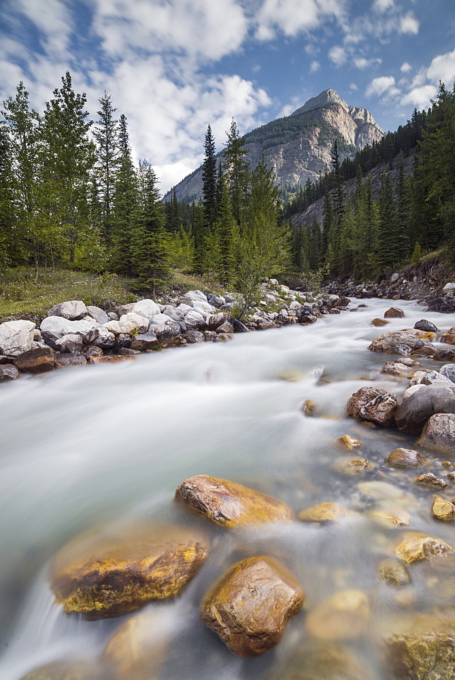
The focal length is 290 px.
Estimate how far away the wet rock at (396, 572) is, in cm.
275.8
